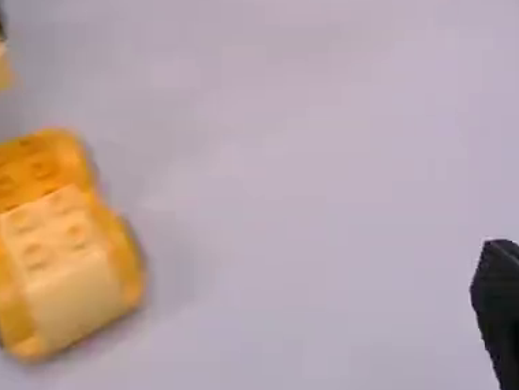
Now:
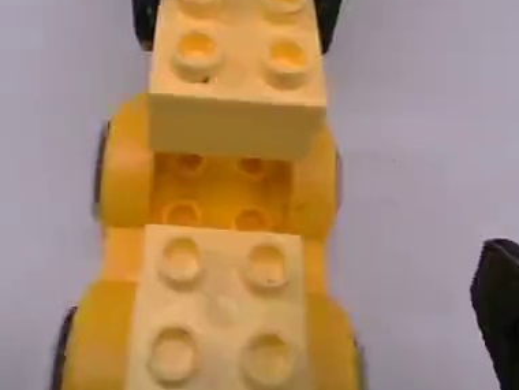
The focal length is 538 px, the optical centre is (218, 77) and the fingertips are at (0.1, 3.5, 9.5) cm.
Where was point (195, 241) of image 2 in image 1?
[22, 211]
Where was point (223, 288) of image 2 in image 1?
[44, 221]
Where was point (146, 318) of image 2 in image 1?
[14, 249]
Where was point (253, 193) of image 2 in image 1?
[45, 183]
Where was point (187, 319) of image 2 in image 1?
[34, 240]
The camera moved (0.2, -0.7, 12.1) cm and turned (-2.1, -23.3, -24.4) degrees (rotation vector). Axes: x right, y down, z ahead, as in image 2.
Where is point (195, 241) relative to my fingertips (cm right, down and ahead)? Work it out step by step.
Match in image 1: (22, 211)
Lens distortion: small
Corrected for the turn = (22, 211) rotated by (2.1, 23.3, 24.4) degrees = (213, 140)
Shift in y = 140 − 241 = -101 px
Pixels from centre = 140 − 77 = 63 px
Depth = (focal length × move down − pixels from centre × move ahead) ÷ shift = (538 × (-0.7) − 63 × 12.1) ÷ (-101) = (-376.6 − 762.3) ÷ (-101) = -1138.9 ÷ (-101) = 11.3 cm
Right of the camera = (x − centre x) × depth ÷ focal length = (195 − 218) × 11.3 ÷ 538 = -0.5 cm
Down from the camera = (y − centre y) × depth ÷ focal length = (241 − 77) × 11.3 ÷ 538 = 3.4 cm
Offset = (right, down, depth) − fingertips = (-0.5, 3.4, 11.3) − (0.1, 3.5, 9.5) = (-0.6, -0.1, 1.8) cm
If I closed now, would that point be between the fingertips? no
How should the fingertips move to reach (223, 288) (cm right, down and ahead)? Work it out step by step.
Match in image 1: (44, 221)
Lens distortion: small
Corrected for the turn = (44, 221) rotated by (2.1, 23.3, 24.4) degrees = (226, 158)
Shift in y = 158 − 288 = -130 px
Pixels from centre = 158 − 77 = 81 px
Depth = (focal length × move down − pixels from centre × move ahead) ÷ shift = (538 × (-0.7) − 81 × 12.1) ÷ (-130) = (-376.6 − 980.1) ÷ (-130) = -1356.7 ÷ (-130) = 10.4 cm
Right of the camera = (x − centre x) × depth ÷ focal length = (223 − 218) × 10.4 ÷ 538 = 0.1 cm
Down from the camera = (y − centre y) × depth ÷ focal length = (288 − 77) × 10.4 ÷ 538 = 4.1 cm
Offset = (right, down, depth) − fingertips = (0.1, 4.1, 10.4) − (0.1, 3.5, 9.5) = (0.0, 0.6, 0.9) cm
If I closed now, would that point be between the fingertips? maybe
